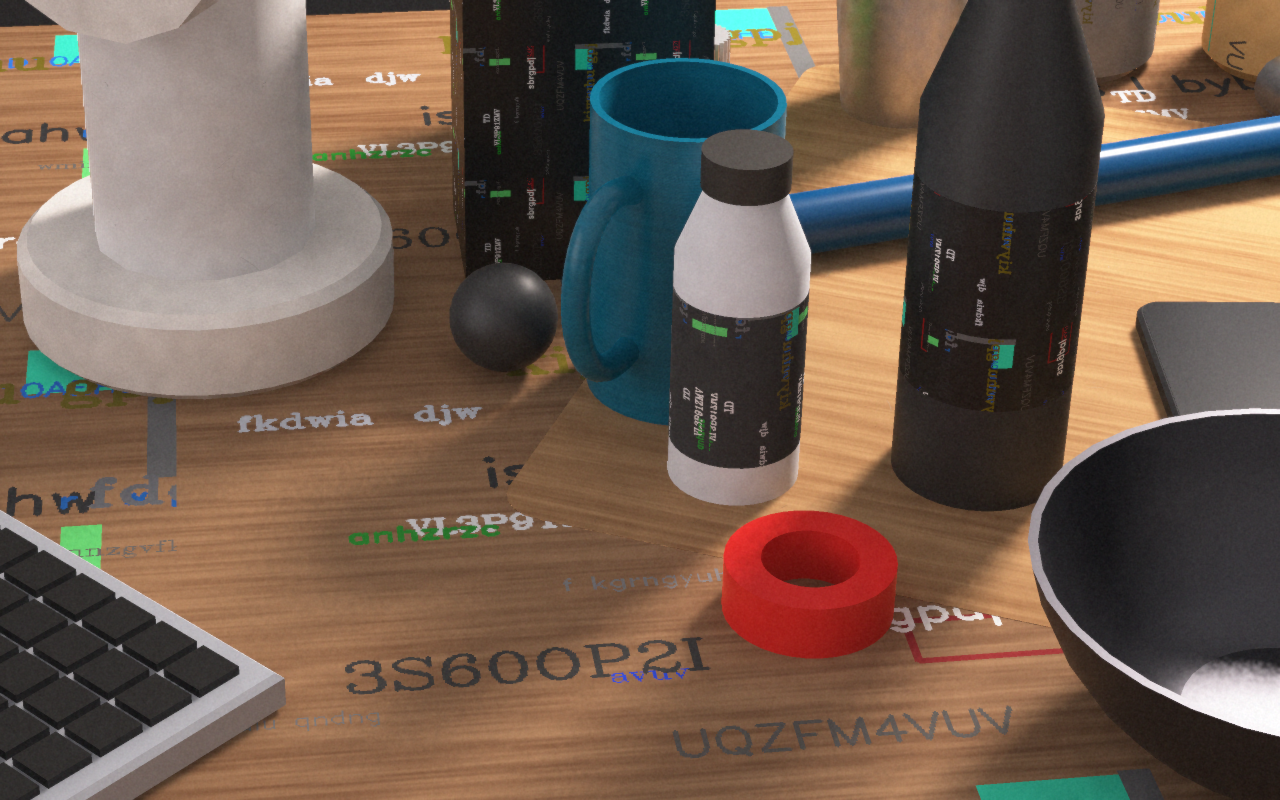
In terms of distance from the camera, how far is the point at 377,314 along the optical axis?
1.027 m

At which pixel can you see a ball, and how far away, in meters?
[503,317], 0.992 meters

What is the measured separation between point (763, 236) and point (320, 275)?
0.623ft

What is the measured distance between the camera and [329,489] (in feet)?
3.110

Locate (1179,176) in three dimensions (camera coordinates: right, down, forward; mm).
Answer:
(222, -92, 1136)

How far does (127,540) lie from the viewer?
919 millimetres

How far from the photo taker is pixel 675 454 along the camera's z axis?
0.948 metres

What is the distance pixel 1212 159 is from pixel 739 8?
26.8 centimetres

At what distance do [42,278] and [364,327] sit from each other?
0.118 metres

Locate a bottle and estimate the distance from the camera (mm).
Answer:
(739, 326), 907 mm

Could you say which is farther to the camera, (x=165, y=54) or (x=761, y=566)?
(x=165, y=54)

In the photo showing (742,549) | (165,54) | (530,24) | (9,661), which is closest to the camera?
(9,661)

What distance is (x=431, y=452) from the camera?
96.9 centimetres

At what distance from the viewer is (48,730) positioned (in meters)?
0.806

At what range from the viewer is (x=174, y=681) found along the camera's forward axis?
83.0 cm

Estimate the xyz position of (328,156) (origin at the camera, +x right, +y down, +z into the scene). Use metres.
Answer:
(-0.132, -0.103, 1.166)

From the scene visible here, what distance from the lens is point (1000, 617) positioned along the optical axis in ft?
2.927

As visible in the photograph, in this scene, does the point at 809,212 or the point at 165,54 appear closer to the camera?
the point at 165,54

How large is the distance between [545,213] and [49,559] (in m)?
0.267
